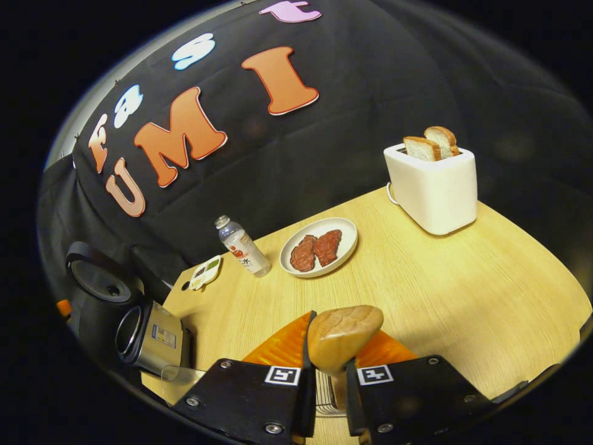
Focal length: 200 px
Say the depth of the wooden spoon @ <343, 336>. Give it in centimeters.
About 7.6 centimeters
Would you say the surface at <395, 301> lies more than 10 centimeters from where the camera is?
Yes
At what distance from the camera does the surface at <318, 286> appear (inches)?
About 14.7 inches
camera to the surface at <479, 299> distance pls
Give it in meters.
About 0.162 meters
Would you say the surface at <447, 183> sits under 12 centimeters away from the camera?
No
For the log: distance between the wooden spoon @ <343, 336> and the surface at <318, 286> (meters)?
About 0.310 meters
